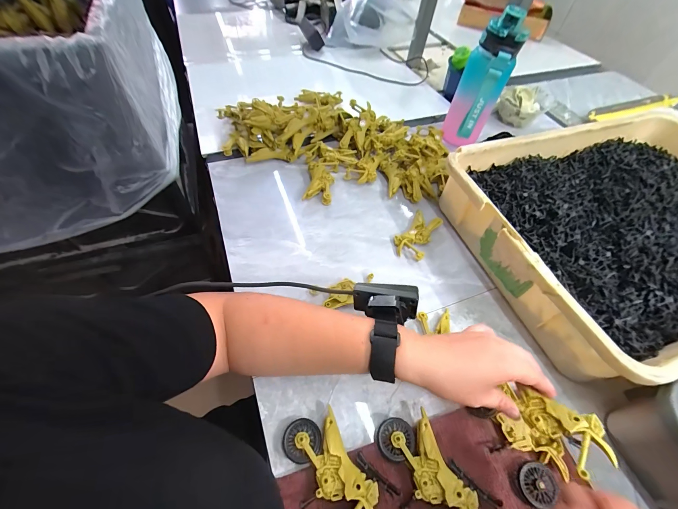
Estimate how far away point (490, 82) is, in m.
0.499
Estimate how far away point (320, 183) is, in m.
0.494
